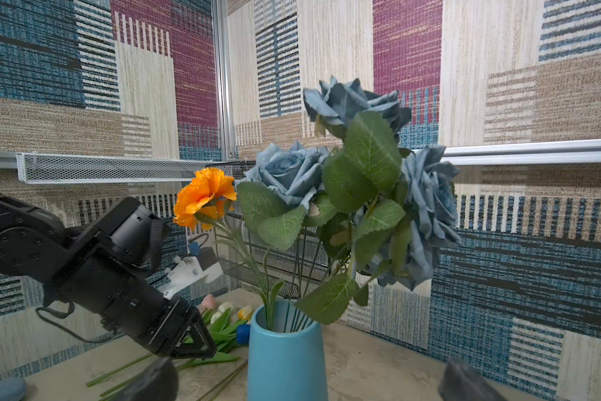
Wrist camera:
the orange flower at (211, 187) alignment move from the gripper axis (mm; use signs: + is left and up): 111, -26
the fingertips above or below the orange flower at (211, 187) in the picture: below
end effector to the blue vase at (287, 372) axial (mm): 106
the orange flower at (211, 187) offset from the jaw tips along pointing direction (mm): 246
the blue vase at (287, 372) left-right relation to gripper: left
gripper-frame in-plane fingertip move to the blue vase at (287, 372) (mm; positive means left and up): 18, -143
